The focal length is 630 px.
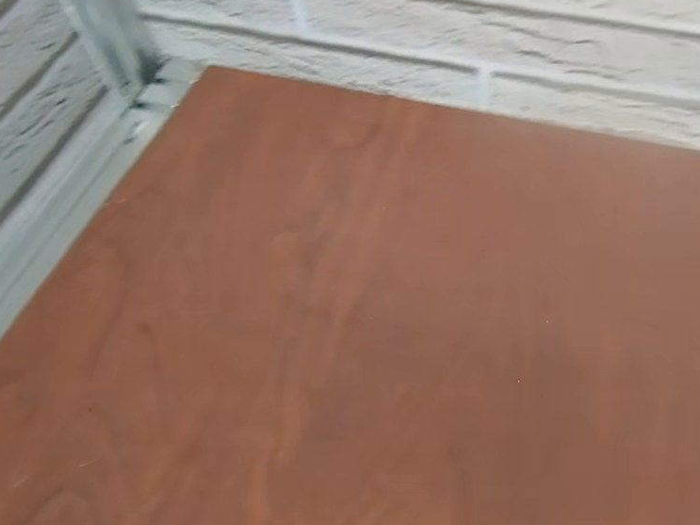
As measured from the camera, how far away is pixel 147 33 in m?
0.570

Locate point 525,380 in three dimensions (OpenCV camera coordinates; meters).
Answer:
(0.098, 0.061, 0.335)

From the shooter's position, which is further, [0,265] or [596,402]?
[0,265]

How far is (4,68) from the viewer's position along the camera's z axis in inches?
19.24

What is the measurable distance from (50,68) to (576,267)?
394 mm

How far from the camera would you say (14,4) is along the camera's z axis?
486mm

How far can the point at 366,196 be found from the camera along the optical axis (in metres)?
0.436

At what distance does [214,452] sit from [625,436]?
212 mm

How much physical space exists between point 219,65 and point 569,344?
0.351 metres

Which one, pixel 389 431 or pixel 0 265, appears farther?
pixel 0 265

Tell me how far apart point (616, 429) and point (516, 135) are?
0.221 metres

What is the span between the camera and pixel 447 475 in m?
0.312

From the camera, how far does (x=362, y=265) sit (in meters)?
0.402

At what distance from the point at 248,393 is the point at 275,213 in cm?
12.3

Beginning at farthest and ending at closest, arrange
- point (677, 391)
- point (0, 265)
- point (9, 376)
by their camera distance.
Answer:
point (0, 265) → point (9, 376) → point (677, 391)

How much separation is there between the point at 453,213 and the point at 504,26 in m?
0.135

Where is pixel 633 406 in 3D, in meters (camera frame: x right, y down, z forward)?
(0.153, 0.073, 0.314)

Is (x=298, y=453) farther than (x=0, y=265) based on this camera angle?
No

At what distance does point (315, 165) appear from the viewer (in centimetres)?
46.0

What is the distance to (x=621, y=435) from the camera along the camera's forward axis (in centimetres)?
30.6

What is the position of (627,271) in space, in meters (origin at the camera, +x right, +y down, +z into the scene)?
(0.174, 0.006, 0.367)

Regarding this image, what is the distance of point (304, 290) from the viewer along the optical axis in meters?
0.397

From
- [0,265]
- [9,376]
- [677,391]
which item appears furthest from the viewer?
[0,265]
